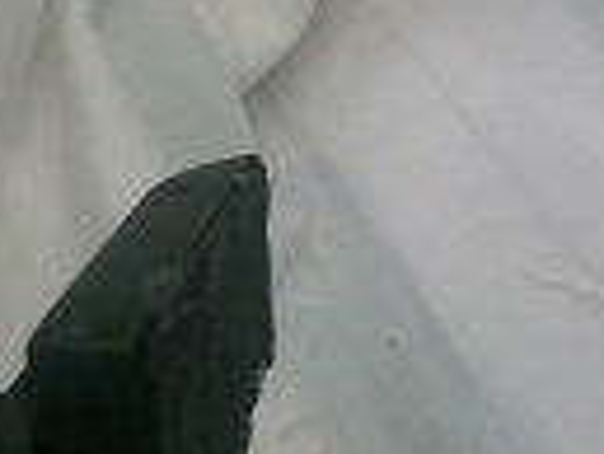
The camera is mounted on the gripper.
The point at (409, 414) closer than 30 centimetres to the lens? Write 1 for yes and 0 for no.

1

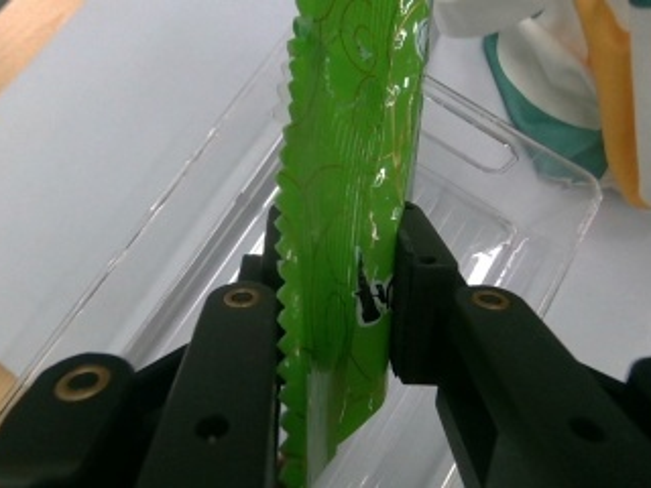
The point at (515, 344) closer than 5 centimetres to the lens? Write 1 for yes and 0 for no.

0

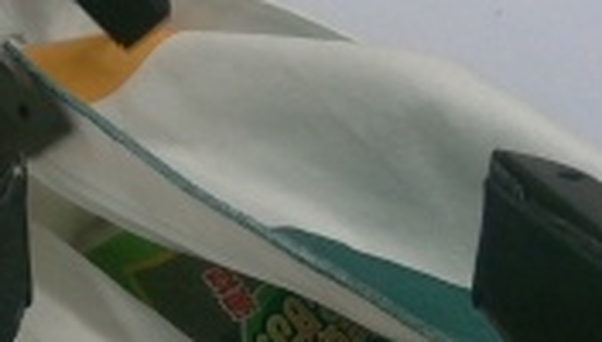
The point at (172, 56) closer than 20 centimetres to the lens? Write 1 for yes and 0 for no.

0

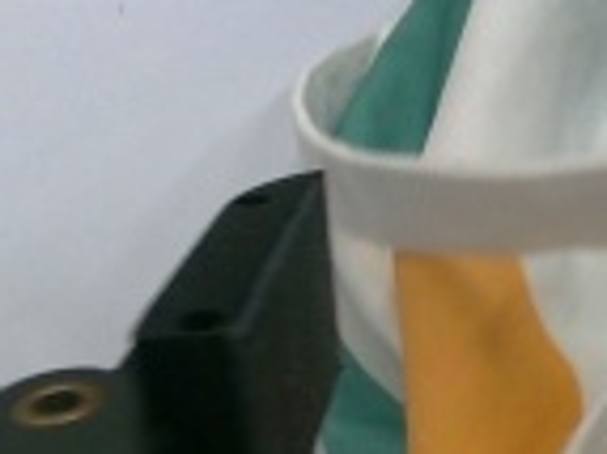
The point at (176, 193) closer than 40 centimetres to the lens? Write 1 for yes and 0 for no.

1

